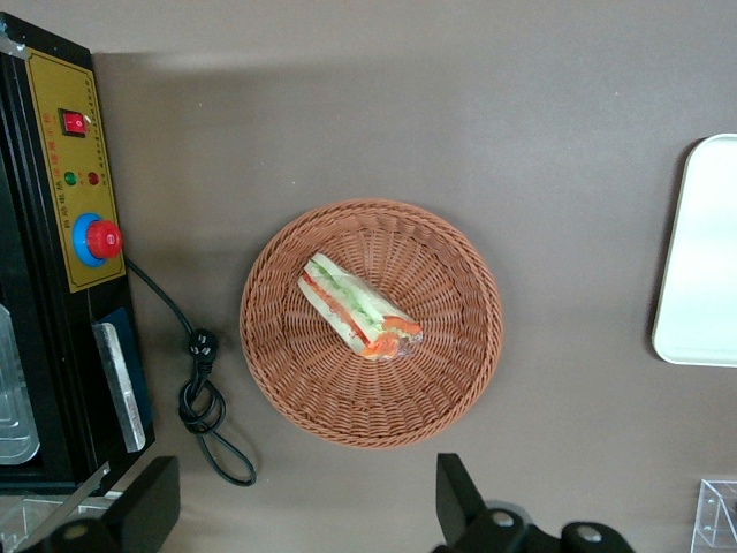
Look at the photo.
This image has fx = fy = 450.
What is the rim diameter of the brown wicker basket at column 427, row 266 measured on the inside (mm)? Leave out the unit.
270
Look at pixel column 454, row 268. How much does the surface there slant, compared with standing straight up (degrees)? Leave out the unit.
31
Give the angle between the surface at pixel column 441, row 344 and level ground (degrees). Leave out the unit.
3
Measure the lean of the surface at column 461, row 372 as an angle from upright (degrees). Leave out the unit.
26
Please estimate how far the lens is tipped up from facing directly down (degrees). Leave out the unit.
12
